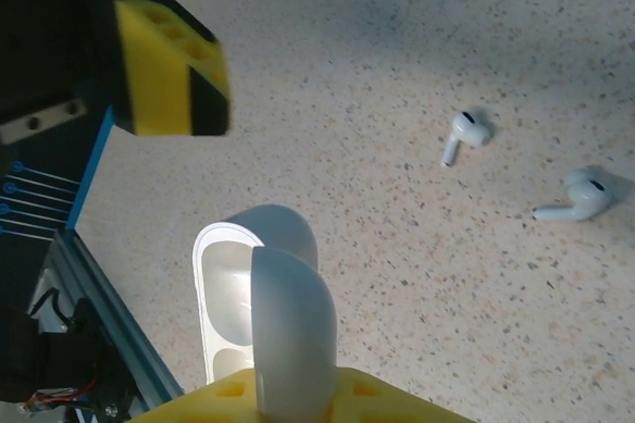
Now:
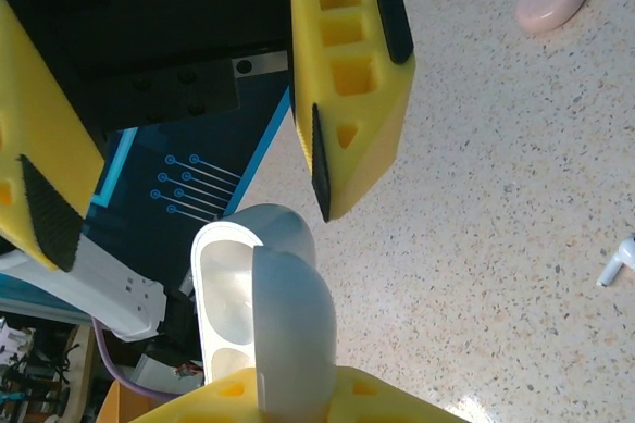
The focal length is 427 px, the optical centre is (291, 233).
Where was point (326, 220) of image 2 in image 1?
moved
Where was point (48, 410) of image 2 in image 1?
out of view
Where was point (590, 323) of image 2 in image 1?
[443, 205]
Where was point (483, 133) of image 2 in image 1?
[318, 68]
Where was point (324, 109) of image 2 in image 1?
moved
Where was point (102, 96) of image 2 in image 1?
out of view
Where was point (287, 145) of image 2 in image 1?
[127, 134]
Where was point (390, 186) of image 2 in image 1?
[240, 142]
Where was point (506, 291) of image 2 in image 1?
[366, 203]
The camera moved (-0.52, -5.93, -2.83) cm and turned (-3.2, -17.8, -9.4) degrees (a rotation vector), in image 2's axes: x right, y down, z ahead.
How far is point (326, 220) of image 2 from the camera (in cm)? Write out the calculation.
Same point in image 1: it moved, so can't triangulate
Depth by eye ≈ 10.2 cm
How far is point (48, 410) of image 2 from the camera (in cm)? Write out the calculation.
Same point in image 1: out of view, so can't triangulate
Depth by eye ≈ 183.4 cm
